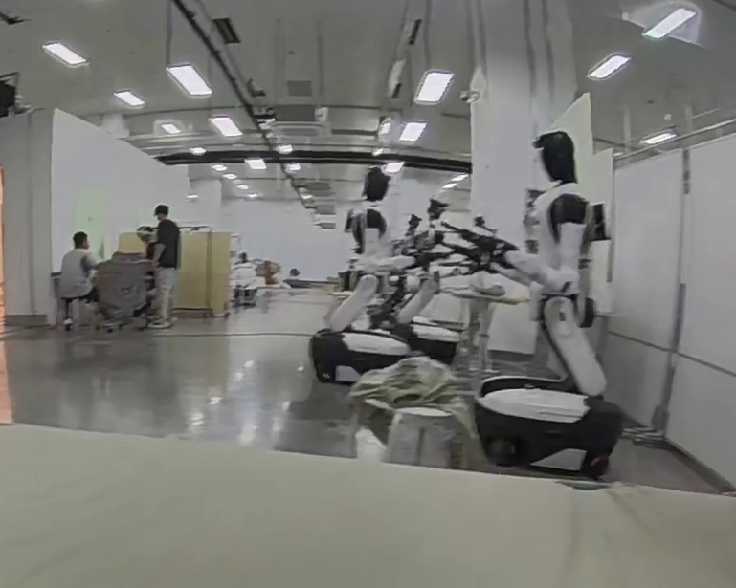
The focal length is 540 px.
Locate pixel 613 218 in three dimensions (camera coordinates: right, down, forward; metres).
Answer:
(1.961, -0.684, 4.214)

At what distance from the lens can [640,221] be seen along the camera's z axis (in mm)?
3757

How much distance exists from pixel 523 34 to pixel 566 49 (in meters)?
0.513

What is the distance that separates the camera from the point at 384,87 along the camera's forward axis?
921.1 cm

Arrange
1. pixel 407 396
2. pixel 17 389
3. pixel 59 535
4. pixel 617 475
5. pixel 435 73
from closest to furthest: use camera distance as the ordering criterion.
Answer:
pixel 59 535, pixel 407 396, pixel 617 475, pixel 17 389, pixel 435 73

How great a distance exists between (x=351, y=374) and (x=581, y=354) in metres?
1.810

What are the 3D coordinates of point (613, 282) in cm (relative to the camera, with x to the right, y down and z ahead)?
(192.9, -18.7, 415.8)

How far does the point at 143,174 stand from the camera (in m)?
8.567

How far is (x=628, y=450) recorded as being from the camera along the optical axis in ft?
9.922

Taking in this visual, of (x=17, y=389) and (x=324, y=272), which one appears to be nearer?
(x=17, y=389)

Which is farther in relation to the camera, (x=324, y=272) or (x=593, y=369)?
(x=324, y=272)

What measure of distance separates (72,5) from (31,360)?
19.123 feet

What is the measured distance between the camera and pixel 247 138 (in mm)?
8681

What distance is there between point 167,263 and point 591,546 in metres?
6.966

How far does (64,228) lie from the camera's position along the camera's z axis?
6.799 metres

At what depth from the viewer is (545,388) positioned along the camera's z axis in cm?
264.5

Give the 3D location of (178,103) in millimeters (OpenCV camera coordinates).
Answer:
(-2867, -3282, 8494)

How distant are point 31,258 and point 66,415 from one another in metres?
4.894

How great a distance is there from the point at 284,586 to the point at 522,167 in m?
6.177

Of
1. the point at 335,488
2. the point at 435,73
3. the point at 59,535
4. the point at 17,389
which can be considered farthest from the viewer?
the point at 435,73

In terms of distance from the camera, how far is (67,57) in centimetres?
778.0

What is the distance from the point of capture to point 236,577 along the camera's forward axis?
515mm
